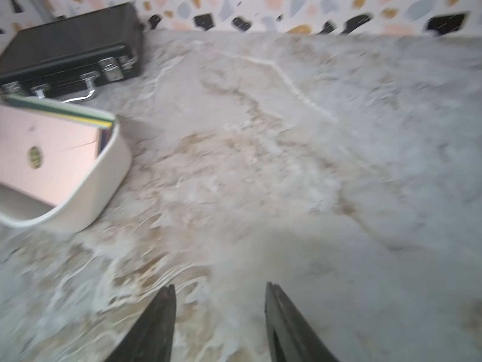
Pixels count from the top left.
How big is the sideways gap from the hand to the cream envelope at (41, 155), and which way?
About 26.0 cm to the left, I think.
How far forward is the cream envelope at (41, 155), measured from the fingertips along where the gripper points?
The cream envelope at (41, 155) is 20.9 cm ahead.
